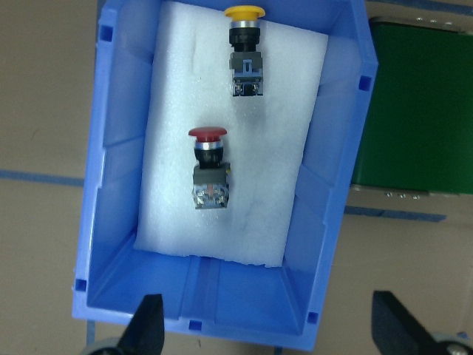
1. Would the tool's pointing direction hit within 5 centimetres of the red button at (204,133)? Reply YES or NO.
NO
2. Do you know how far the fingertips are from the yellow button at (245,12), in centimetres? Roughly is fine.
It measures 26 centimetres.
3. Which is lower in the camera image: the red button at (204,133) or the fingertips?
The fingertips are lower in the camera image.
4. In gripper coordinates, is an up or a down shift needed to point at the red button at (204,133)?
In the end effector's frame, the vertical direction toward the red button at (204,133) is up.
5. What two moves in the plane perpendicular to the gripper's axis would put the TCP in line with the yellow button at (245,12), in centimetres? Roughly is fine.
Move the gripper 1 centimetre to the left and 19 centimetres up.
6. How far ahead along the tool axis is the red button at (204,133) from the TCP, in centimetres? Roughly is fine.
Roughly 18 centimetres ahead of the tips.
